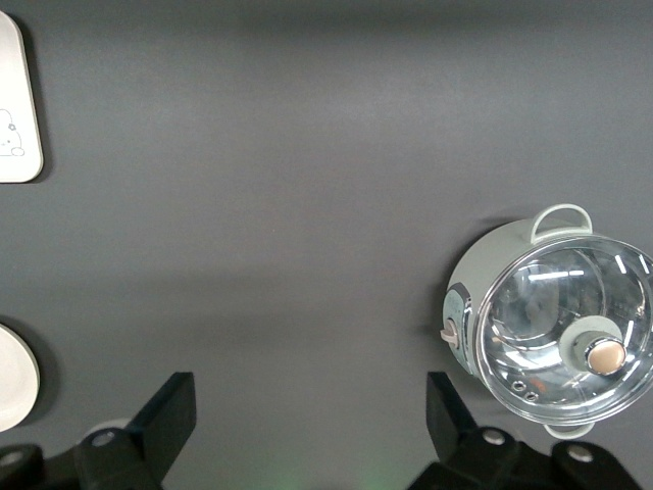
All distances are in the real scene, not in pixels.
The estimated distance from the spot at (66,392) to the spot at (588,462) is 74.8 cm.
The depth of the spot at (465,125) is 54.3 cm.
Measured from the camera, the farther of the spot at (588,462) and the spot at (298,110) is the spot at (298,110).
